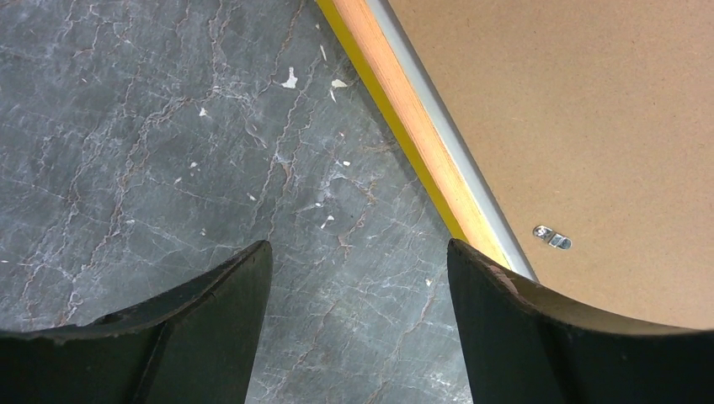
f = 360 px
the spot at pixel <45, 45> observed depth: 16 centimeters
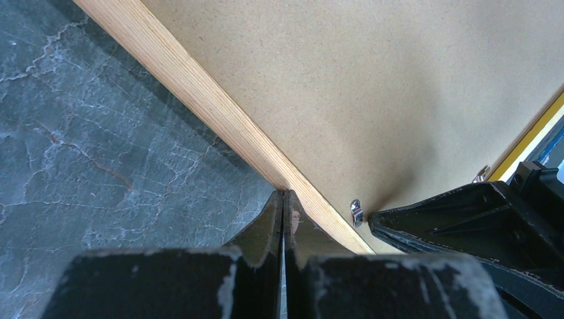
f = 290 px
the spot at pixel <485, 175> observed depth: 26 centimeters
